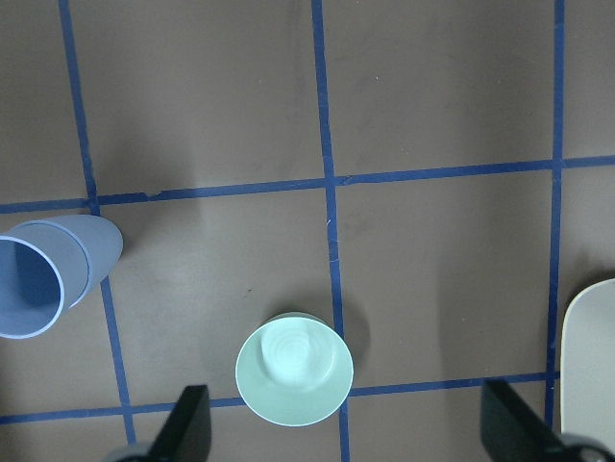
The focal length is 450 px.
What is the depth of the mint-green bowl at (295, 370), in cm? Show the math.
Actual size ≈ 11.7 cm
Edge pixels: (253, 331), (334, 412)
Apparent size = √((334 - 253)² + (412 - 331)²) = 115 px
Depth = focal length × actual size / apparent size = 450 × 11.7 / 115 = 45.8 cm
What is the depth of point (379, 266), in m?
0.476
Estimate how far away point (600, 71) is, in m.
0.443
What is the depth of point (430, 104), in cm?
44.6
